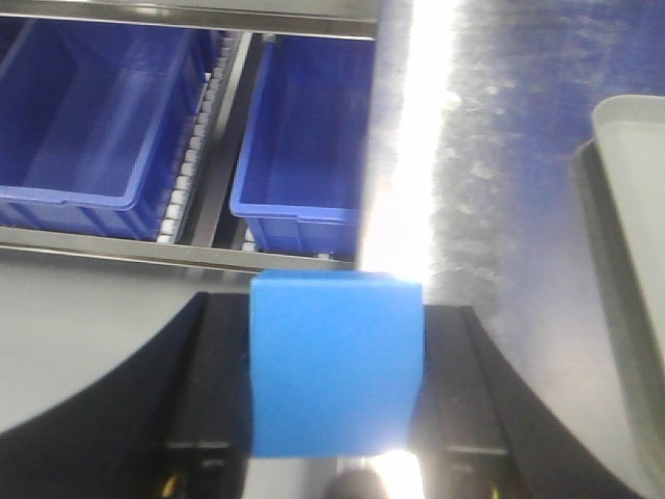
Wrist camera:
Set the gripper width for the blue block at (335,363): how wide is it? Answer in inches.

1.3 in.

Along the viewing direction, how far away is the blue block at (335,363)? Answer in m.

0.100 m.

